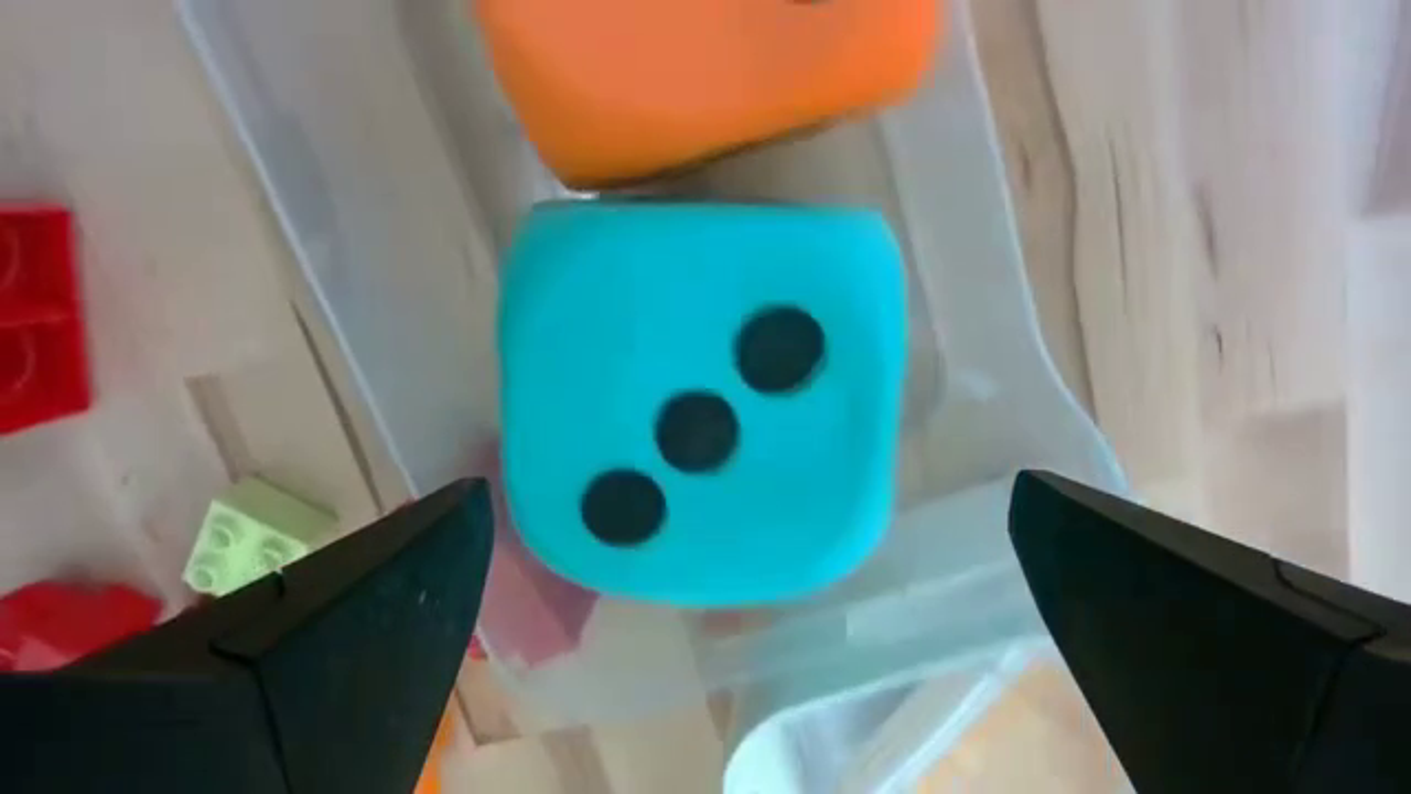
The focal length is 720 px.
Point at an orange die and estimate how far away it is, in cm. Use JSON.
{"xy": [706, 80], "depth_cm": 11.8}
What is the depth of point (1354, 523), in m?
0.23
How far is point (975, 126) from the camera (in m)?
0.20
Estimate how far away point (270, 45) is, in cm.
19.6
